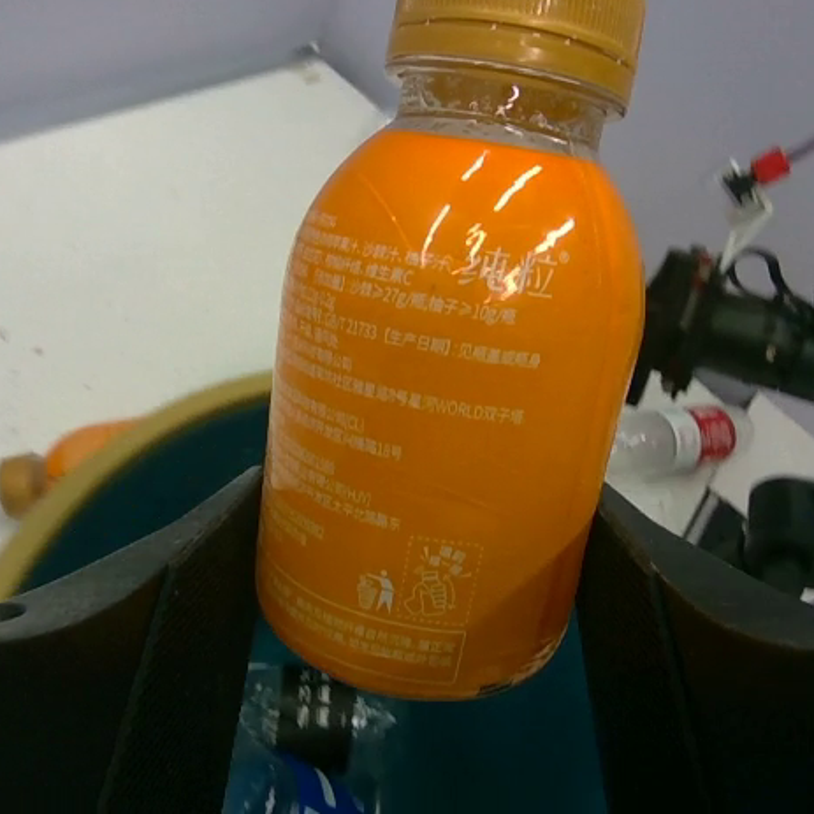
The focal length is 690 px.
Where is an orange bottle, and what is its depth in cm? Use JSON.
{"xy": [450, 375], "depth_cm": 9.4}
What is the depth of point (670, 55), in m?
0.700
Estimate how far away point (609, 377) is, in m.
0.105
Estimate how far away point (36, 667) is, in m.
0.061
